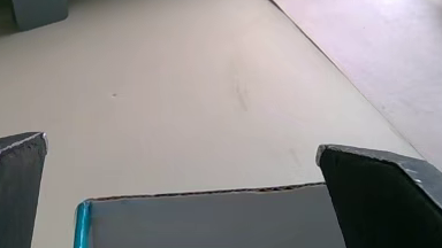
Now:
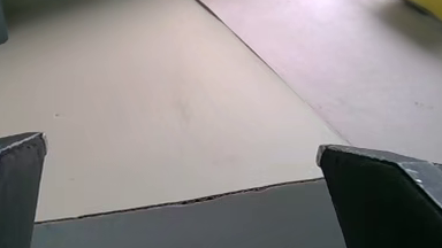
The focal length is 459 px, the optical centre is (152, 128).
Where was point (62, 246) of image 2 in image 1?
[133, 221]
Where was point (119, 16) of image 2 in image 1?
[178, 0]
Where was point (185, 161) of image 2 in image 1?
[241, 150]
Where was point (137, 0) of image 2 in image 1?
out of view
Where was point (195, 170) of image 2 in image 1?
[250, 160]
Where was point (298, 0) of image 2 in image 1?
out of view
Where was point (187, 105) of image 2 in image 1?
[244, 94]
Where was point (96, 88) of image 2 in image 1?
[153, 71]
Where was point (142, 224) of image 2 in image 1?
[215, 206]
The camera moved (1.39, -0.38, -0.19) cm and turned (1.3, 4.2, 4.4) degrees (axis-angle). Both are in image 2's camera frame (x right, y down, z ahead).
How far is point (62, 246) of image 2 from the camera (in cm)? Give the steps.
In image 1: (133, 221)
Lens distortion: small
Corrected for the turn = (133, 221) rotated by (-1.3, -4.2, -4.4) degrees = (107, 235)
Shift in x = 107 - 62 = 45 px
Pixels from centre = 107 - 152 = -45 px
Depth = (focal length * move right - pixels from centre * move ahead) / shift = (459 * 1.39 - (-45) * (-0.19)) / 45 = (638.01 - 8.55) / 45 = 629.46 / 45 = 14.0 cm
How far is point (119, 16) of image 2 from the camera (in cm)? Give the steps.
In image 1: (178, 0)
Lens distortion: small
Corrected for the turn = (178, 0) rotated by (-1.3, -4.2, -4.4) degrees = (135, 11)
Shift in x = 135 - 119 = 16 px
Pixels from centre = 135 - 152 = -17 px
Depth = (focal length * move right - pixels from centre * move ahead) / shift = (459 * 1.39 - (-17) * (-0.19)) / 16 = (638.01 - 3.23) / 16 = 634.78 / 16 = 39.7 cm
